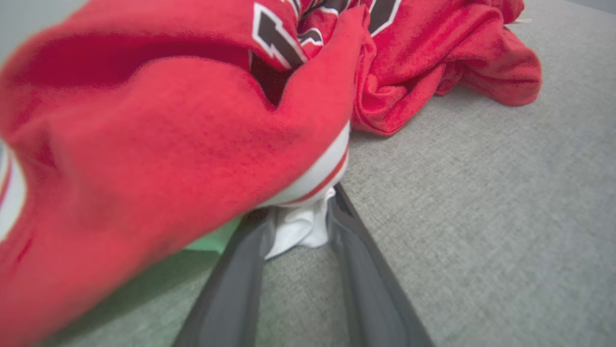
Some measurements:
the spot at (480, 117) farther than the spot at (344, 73) by: 0.046 m
d(the spot at (417, 39), the spot at (183, 30)): 0.109 m
the spot at (421, 284) depth from viewpoint: 0.081 m
the spot at (183, 30) range from camera: 0.064 m
the spot at (421, 284) / the spot at (433, 157) distance: 0.060 m
nearest pick (the spot at (417, 39), the spot at (528, 221)): The spot at (528, 221)
real distance the spot at (528, 221) to the spot at (480, 117): 0.063 m
measured depth of the spot at (433, 157): 0.113 m
